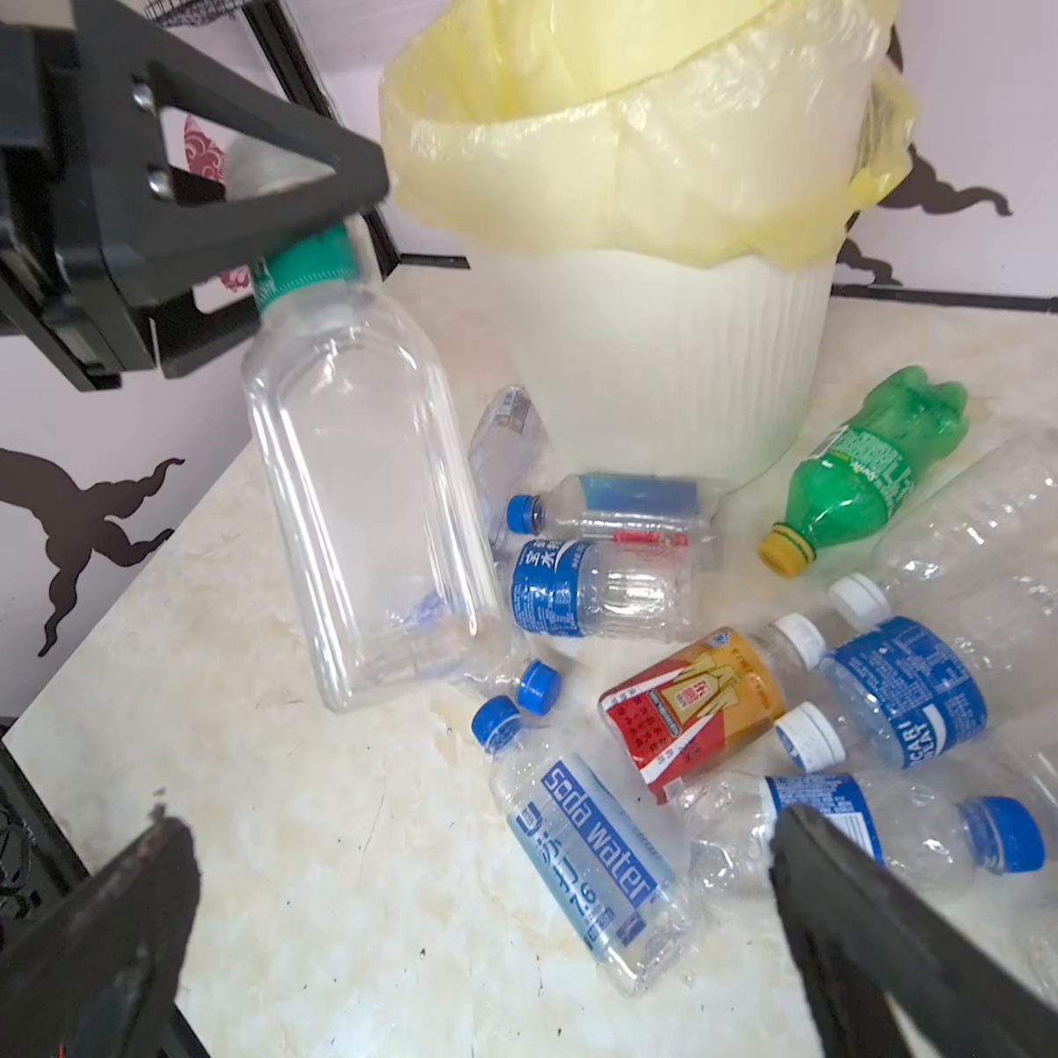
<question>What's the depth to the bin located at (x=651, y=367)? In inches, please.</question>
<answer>Roughly 14.2 inches.</answer>
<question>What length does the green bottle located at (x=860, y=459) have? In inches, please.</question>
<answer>Roughly 6.4 inches.</answer>
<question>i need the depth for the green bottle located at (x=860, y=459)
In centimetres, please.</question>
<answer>Roughly 37.8 centimetres.</answer>
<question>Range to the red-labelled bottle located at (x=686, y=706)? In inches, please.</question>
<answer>Roughly 13.1 inches.</answer>
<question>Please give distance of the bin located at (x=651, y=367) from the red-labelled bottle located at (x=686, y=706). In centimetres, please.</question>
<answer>Roughly 18.7 centimetres.</answer>
